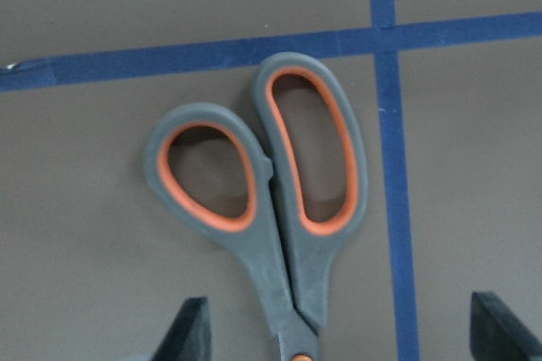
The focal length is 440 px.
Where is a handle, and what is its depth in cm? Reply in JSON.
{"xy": [314, 241], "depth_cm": 16.7}
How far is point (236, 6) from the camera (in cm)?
15.9
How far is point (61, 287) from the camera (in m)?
0.160
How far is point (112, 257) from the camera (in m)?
0.162
